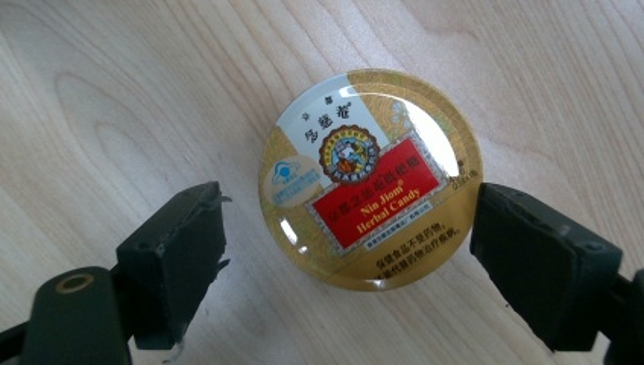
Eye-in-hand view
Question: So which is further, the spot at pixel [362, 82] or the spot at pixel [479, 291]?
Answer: The spot at pixel [479, 291]

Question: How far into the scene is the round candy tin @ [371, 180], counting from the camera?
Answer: 4 inches

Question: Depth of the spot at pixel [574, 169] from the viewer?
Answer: 5 inches

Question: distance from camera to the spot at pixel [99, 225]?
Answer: 5 inches

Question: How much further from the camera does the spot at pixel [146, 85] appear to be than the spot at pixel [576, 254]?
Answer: 2 inches

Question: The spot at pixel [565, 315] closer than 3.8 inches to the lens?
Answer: Yep

